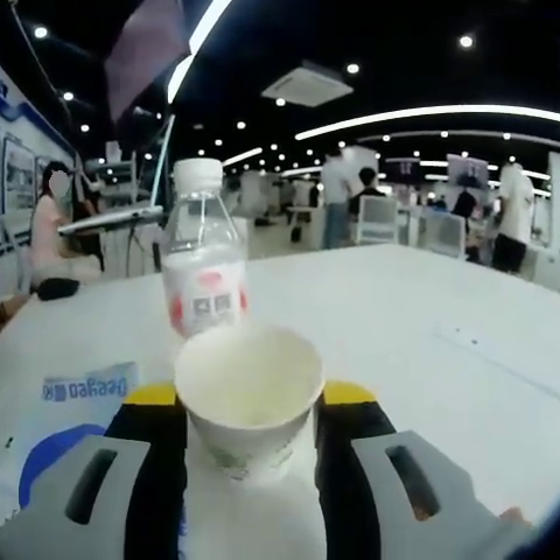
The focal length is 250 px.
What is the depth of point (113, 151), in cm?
372.9
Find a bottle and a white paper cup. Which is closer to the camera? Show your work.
Bottle: pixel (202, 247), depth ≈ 14.7 cm
White paper cup: pixel (249, 378), depth ≈ 9.9 cm
Comparison: 9.9 < 14.7
Closer to the camera: white paper cup
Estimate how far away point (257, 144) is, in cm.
464.4
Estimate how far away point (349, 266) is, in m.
0.56
